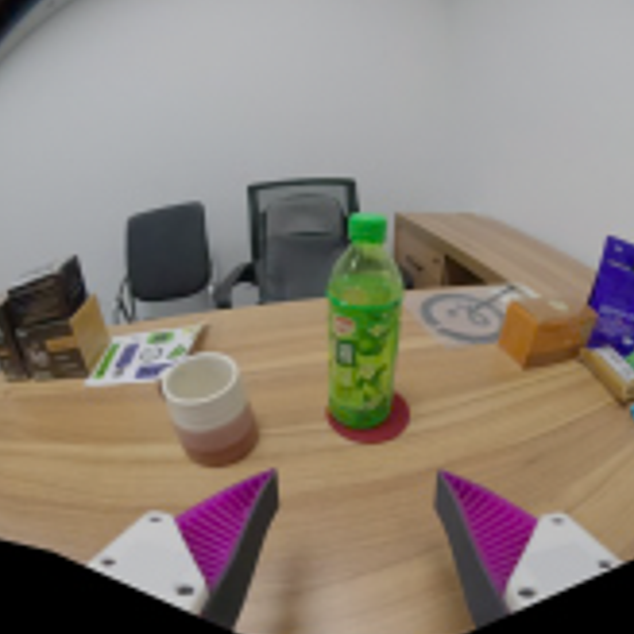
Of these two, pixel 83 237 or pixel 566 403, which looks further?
pixel 83 237

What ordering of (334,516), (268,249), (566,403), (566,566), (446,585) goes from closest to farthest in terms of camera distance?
(566,566), (446,585), (334,516), (566,403), (268,249)

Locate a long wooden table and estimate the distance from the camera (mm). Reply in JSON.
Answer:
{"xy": [345, 492], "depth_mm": 259}

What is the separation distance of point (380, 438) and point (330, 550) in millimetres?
126

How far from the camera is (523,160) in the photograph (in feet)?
3.374

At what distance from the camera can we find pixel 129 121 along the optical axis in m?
1.232

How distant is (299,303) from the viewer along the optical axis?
588 millimetres

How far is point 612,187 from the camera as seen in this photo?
645mm

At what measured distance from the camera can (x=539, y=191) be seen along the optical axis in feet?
3.232

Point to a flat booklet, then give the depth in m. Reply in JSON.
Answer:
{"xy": [148, 349], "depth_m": 0.476}

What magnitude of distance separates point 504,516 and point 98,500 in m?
0.340

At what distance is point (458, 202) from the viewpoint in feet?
5.092

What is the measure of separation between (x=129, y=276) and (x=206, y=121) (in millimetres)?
787

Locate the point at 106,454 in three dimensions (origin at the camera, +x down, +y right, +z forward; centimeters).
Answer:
(14.3, -23.9, 29.5)

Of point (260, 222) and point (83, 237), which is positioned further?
point (83, 237)

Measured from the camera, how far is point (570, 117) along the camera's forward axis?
28.69 inches

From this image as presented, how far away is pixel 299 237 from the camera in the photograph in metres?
1.121

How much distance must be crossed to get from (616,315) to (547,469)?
1.064 ft

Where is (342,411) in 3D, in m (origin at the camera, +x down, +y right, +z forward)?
(0.092, 0.023, 0.319)
